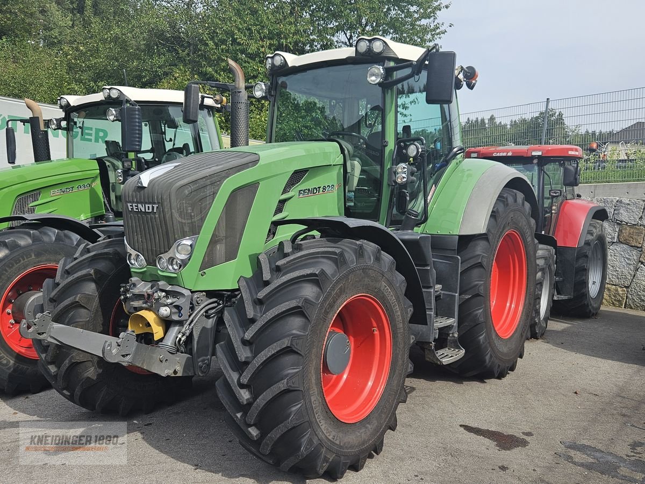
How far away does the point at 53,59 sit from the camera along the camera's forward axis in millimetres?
23375

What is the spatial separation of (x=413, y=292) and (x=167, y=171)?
1789 mm

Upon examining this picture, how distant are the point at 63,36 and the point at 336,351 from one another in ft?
108

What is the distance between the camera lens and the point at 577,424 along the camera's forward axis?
411cm

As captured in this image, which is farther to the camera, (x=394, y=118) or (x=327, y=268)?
(x=394, y=118)

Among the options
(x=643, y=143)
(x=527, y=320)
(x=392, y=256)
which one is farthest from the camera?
(x=643, y=143)

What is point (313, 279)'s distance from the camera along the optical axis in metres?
3.08

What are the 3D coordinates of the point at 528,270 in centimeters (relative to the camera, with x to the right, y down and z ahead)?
(189, 26, 538)

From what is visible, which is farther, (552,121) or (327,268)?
(552,121)

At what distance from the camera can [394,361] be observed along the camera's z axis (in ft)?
11.7

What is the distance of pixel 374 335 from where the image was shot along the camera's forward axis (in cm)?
362

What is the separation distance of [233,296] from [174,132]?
3.59m

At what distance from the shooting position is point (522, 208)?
521cm

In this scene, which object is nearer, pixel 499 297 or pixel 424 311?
pixel 424 311

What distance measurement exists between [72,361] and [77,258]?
692 mm

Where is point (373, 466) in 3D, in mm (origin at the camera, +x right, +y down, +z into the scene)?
(292, 1291, 3377)

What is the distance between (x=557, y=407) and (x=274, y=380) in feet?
8.48

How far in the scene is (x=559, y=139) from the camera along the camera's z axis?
403 inches

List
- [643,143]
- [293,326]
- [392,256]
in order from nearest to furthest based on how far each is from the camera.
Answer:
[293,326]
[392,256]
[643,143]

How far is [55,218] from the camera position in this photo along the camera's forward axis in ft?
16.7

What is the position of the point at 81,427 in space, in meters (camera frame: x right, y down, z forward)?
(-1.63, 1.25, 3.96)

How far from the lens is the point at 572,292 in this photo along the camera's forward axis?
769 cm

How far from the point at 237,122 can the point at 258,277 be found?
85.6 inches
